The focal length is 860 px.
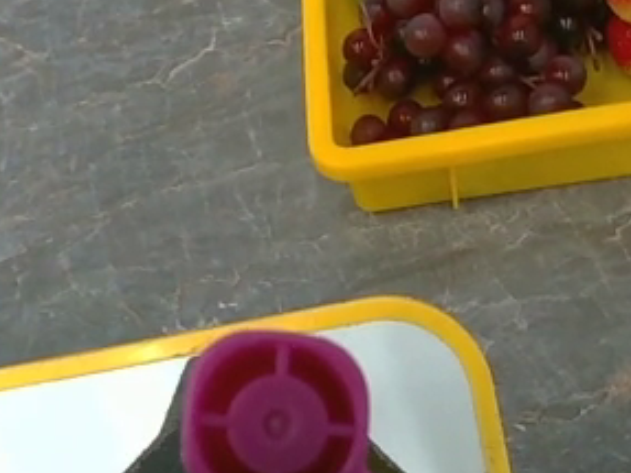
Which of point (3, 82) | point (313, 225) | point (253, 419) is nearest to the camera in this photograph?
point (253, 419)

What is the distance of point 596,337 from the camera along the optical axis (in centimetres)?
38.5

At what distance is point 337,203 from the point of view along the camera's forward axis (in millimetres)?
452

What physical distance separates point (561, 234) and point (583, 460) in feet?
0.364

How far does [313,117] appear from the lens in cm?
40.6

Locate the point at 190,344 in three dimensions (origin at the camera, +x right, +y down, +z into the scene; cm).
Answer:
(-3.2, 2.8, 21.7)

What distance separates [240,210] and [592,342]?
0.626 feet

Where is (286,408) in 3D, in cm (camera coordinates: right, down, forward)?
(-0.2, 1.4, 7.0)

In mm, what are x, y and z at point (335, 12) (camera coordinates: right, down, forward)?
(10, -118, 460)

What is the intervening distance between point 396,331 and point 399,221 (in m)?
0.231

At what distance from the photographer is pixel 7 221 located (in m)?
0.491

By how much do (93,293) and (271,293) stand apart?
0.098 meters

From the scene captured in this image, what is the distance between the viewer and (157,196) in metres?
0.478

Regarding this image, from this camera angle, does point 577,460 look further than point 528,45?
No

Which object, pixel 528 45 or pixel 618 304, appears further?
pixel 528 45

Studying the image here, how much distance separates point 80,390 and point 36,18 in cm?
42.3

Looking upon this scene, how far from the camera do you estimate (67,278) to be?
0.462 metres

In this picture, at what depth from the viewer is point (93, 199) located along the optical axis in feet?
1.598

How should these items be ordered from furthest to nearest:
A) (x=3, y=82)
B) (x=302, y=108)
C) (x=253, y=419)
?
(x=3, y=82) → (x=302, y=108) → (x=253, y=419)

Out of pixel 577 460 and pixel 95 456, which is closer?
pixel 95 456

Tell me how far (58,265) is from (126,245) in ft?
0.131

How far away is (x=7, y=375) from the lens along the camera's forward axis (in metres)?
0.224

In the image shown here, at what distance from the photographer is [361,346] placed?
212 millimetres
